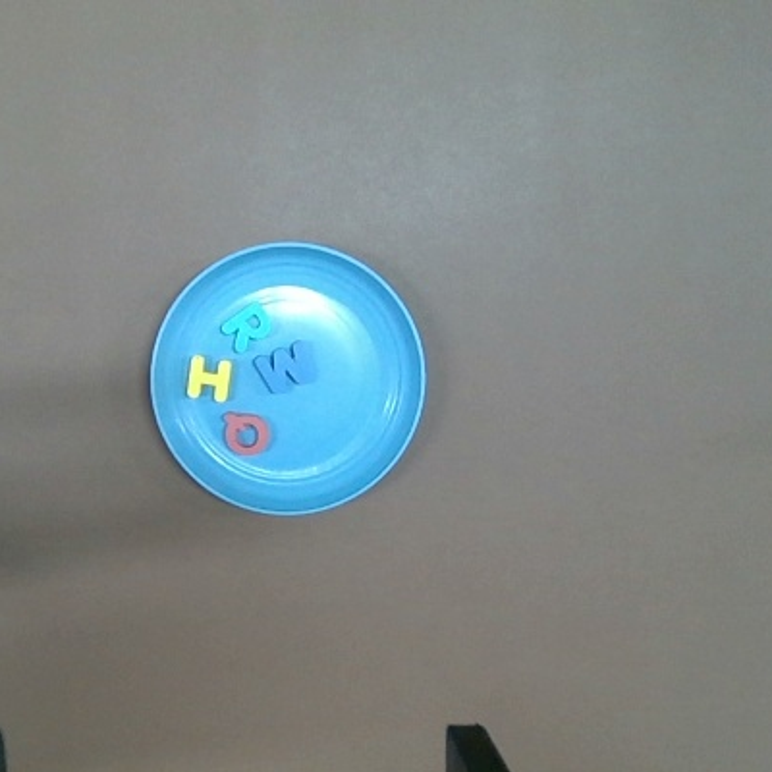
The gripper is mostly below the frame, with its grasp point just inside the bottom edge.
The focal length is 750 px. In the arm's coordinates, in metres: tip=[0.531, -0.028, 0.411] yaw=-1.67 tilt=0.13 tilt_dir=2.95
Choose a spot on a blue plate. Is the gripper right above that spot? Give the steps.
Blue plate: at (288, 356)
Where the gripper would land: (264, 412)
Gap right in the image ≈ 0.018 m
Gap up in the image ≈ 0.042 m
Image right, in the arm's axes = (cos(yaw), sin(yaw)) = (cos(-1.67), sin(-1.67)) = (-0.099, -0.995)
Image up, in the arm's axes = (-sin(yaw), cos(yaw)) = (0.995, -0.099)
Move = gap right × image right + gap up × image up = 0.018 × (-0.099, -0.995) + 0.042 × (0.995, -0.099) = (0.040, -0.022) m
Target = tip + move = (0.531, -0.028) + (0.040, -0.022) = (0.571, -0.050) m
Distance to move = √(0.040² + (-0.022)²) = 0.046 m
Lined up (within 0.02 m)? 0.046 ≥ 0.02, so no
